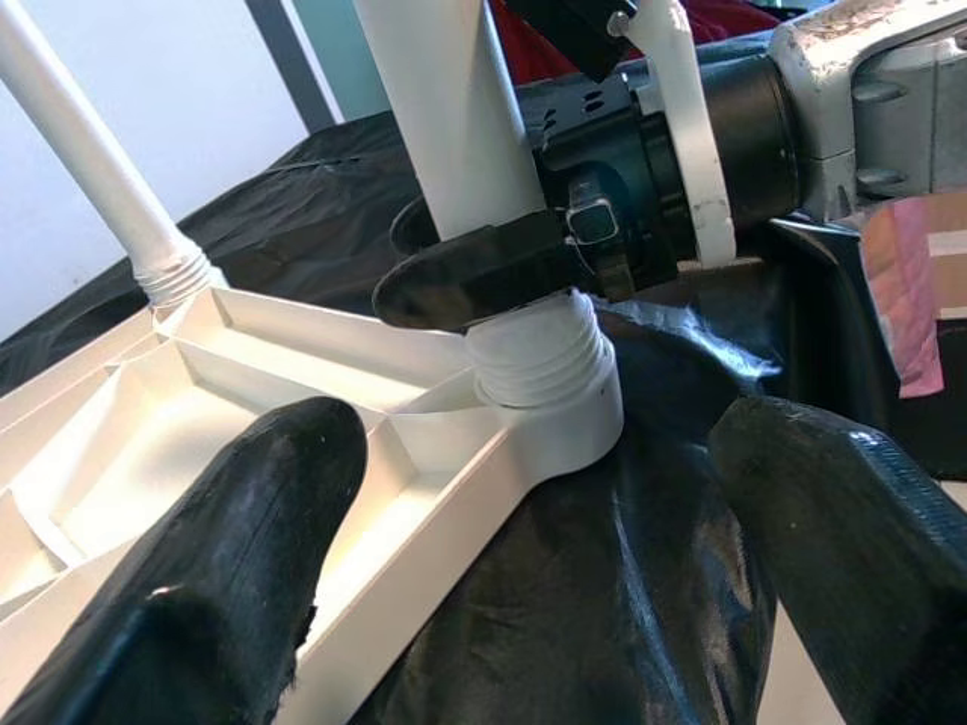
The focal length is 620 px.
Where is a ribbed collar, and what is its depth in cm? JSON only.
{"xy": [544, 370], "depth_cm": 20.6}
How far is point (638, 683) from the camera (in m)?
0.16
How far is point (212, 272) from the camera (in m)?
0.42
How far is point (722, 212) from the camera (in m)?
0.16
